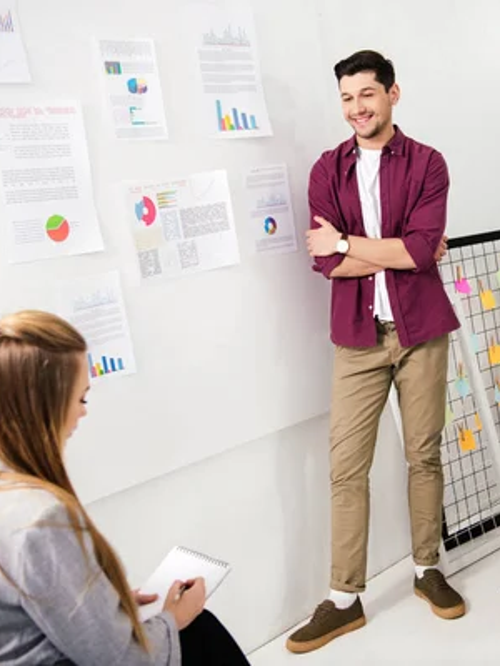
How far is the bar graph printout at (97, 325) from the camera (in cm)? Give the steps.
Edge pixels: (84, 276), (105, 377)
Real size ≈ 27.1 cm
Size in the image = √((105 - 84)² + (377 - 276)²) = 103 px
Focal length ≈ 880 px
Distance from the camera = focal length · real size / size in the image = 880 · 27.1 / 103 = 231.5 cm
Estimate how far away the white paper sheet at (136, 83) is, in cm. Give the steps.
Edge pixels: (124, 39), (141, 139)
Real size ≈ 27.4 cm
Size in the image = √((141 - 124)² + (139 - 39)²) = 101 px
Distance from the camera = focal length · real size / size in the image = 880 · 27.4 / 101 = 238.7 cm
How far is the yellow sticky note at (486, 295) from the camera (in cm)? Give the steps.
Edge pixels: (482, 280), (489, 311)
Real size ≈ 12.7 cm
Size in the image = √((489 - 482)² + (311 - 280)²) = 32 px
Distance from the camera = focal length · real size / size in the image = 880 · 12.7 / 32 = 349.2 cm
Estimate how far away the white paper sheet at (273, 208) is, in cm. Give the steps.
Edge pixels: (264, 165), (276, 251)
Real size ≈ 27.2 cm
Size in the image = √((276 - 264)² + (251 - 165)²) = 87 px
Distance from the camera = focal length · real size / size in the image = 880 · 27.2 / 87 = 275.1 cm
